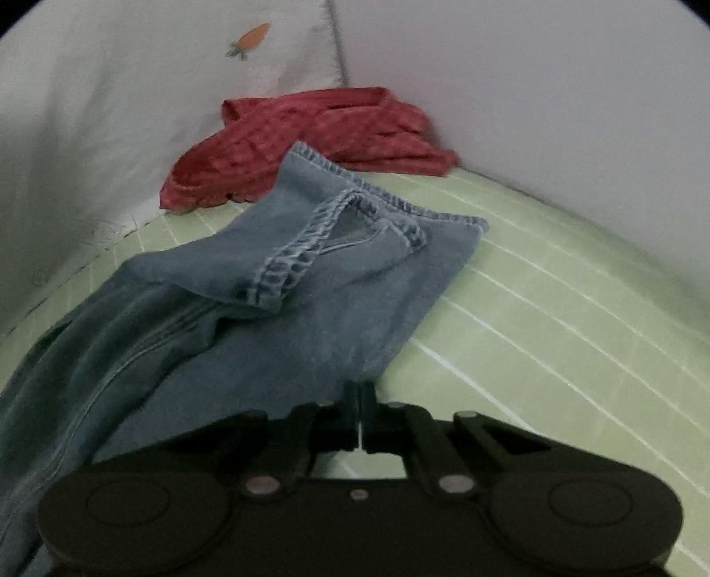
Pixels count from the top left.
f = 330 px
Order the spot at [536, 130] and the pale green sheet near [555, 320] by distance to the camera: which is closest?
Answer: the pale green sheet near [555, 320]
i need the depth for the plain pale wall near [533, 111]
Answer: 26.1 centimeters
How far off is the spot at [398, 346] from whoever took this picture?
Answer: 19.1 centimeters
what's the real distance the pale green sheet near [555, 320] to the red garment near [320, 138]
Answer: 29.0 centimeters
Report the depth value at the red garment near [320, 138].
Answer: 32.3 centimeters
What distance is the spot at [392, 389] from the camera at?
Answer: 17.8 centimeters
